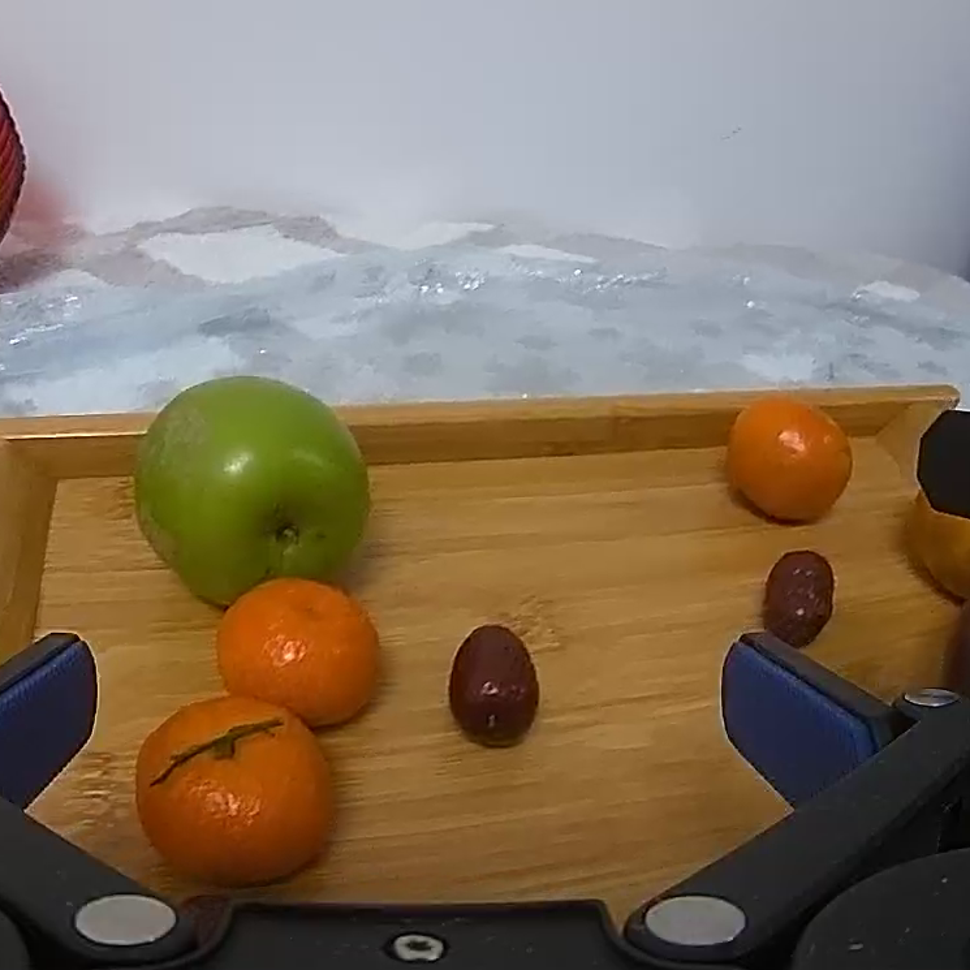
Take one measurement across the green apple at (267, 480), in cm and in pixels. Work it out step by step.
Real size: about 5.7 cm
Opposite edges: (137, 511), (363, 458)
Size in the image = sqrt((363 - 137)^2 + (511 - 458)^2) = 232 px
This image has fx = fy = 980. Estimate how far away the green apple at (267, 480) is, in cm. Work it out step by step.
Depth = focal length * real size / size in the image = 980 * 5.7 / 232 = 24.1 cm
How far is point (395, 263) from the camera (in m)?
0.50
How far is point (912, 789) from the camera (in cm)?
7.4
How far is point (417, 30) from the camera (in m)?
0.57
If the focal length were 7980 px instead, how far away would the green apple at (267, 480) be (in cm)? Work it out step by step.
Depth = focal length * real size / size in the image = 7980 * 5.7 / 232 = 196.1 cm
